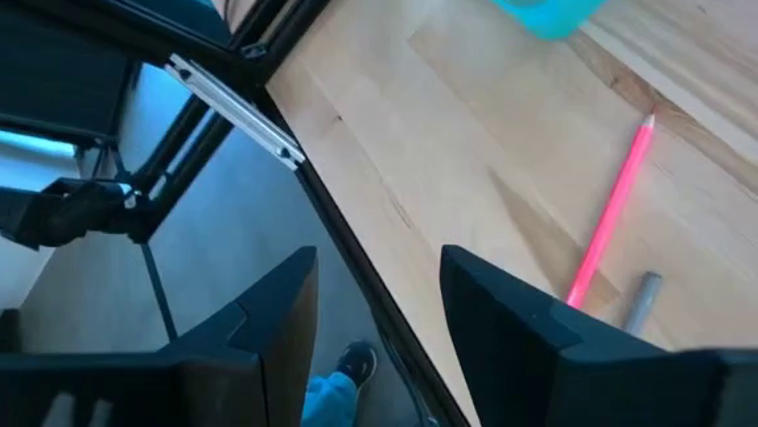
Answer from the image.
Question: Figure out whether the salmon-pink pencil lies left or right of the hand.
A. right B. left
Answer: A

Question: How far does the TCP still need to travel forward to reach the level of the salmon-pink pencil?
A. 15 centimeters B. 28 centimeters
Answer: A

